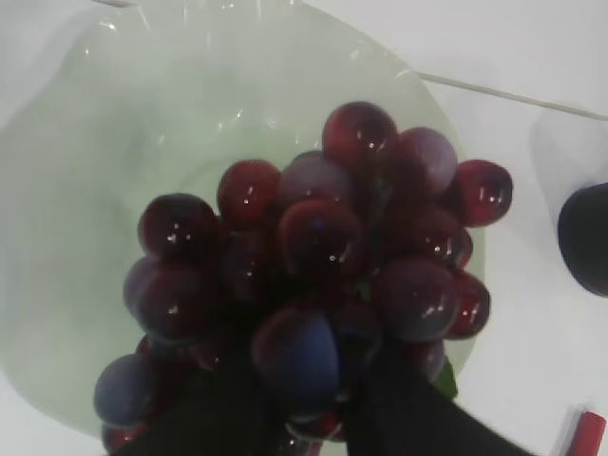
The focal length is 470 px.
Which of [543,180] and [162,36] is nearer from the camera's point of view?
[162,36]

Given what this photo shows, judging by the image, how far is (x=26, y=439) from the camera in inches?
7.85

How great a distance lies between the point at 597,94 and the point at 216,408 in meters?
0.399

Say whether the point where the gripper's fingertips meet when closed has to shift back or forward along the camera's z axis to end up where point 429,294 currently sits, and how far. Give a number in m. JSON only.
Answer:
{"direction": "back", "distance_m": 0.034}

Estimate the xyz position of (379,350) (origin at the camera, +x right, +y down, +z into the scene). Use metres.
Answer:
(0.014, 0.027, 0.091)

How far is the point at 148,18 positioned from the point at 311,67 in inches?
3.13

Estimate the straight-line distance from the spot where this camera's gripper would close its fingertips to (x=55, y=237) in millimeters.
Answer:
120

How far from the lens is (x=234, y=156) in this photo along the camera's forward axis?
0.821 feet

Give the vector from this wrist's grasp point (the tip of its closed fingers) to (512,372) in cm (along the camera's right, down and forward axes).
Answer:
(12.5, 6.7, 16.9)

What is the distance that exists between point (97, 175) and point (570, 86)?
339mm

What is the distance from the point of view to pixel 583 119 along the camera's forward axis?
1.168 feet

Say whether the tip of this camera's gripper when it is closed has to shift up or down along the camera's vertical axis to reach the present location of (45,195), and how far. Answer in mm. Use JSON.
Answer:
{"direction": "up", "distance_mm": 38}

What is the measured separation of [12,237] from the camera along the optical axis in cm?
17.3

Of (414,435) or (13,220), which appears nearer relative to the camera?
(414,435)

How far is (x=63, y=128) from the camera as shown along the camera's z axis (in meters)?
0.186

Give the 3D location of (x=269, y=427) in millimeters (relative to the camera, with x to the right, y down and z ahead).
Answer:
(-6, 36, 79)

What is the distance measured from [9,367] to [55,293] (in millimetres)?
31

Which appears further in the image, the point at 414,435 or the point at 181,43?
the point at 181,43

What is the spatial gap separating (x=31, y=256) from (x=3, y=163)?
35 mm

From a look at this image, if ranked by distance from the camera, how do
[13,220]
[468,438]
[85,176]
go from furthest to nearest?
[85,176] → [13,220] → [468,438]

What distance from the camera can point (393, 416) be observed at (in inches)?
2.79

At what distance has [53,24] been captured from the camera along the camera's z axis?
236mm

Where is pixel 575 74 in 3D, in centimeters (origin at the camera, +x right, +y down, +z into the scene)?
(20.8, -10.6, 36.2)

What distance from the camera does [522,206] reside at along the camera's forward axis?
319 millimetres

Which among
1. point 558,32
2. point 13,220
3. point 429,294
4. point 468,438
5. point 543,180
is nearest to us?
point 468,438

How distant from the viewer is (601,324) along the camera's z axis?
0.322m

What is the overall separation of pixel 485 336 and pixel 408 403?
0.238 m
